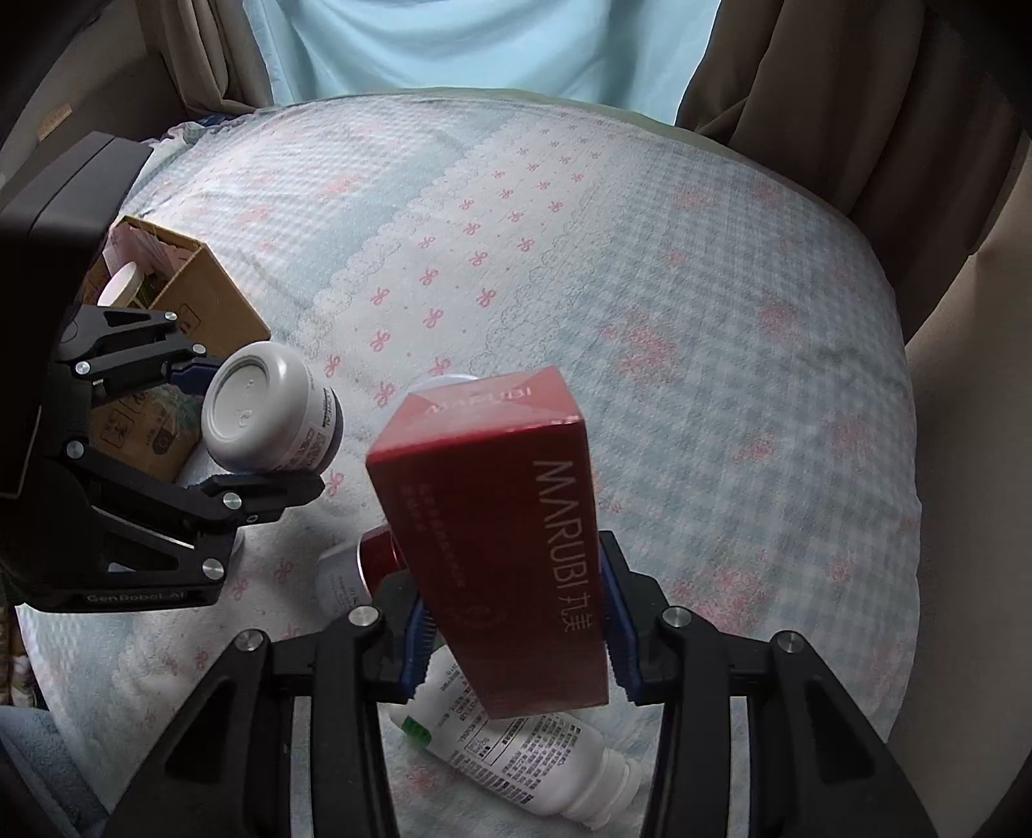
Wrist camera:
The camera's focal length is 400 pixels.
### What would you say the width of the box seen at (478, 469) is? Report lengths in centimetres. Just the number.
3.9

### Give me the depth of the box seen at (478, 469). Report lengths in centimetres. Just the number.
6.8

